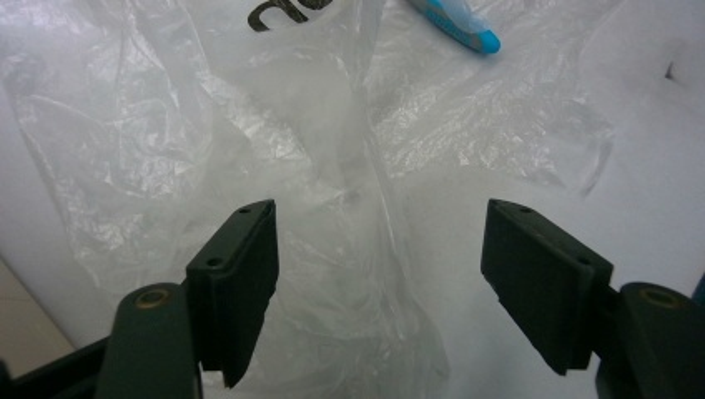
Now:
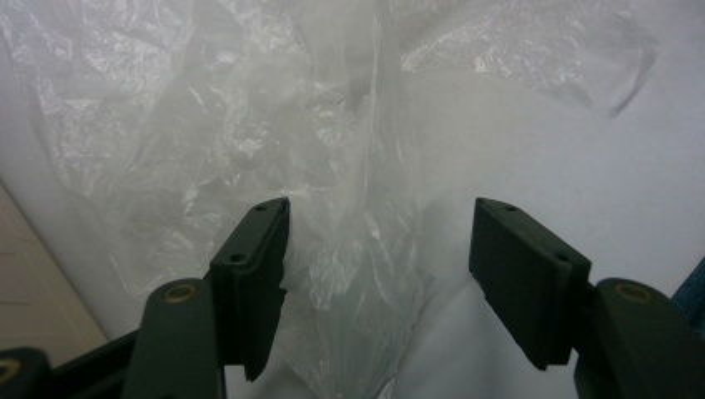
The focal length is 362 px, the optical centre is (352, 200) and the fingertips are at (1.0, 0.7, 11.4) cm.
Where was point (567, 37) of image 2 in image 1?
[535, 126]
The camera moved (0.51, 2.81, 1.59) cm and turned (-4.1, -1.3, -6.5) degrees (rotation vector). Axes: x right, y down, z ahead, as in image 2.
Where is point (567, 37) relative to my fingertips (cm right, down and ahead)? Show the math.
Same point in image 1: (535, 126)
Lens distortion: small
Corrected for the turn = (535, 126) rotated by (4.1, 1.3, 6.5) degrees = (557, 120)
Parallax in y = 120 − 37 = 83 px
Pixels from centre = 120 − 200 = -80 px
Depth = (focal length × move down − pixels from centre × move ahead) ÷ parallax = (362 × 2.81 − (-80) × 1.59) ÷ 83 = (1017.22 − (-127.2)) ÷ 83 = 1144.42 ÷ 83 = 13.8 cm
Right of the camera = (x − centre x) × depth ÷ focal length = (567 − 352) × 13.8 ÷ 362 = 8.2 cm
Down from the camera = (y − centre y) × depth ÷ focal length = (37 − 200) × 13.8 ÷ 362 = -6.2 cm
From the fingertips = (right, down, depth) − fingertips = (8.2, -6.2, 13.8) − (1.0, 0.7, 11.4) = (7.2, -6.9, 2.4) cm
Would closing now pinch that exact spot? no
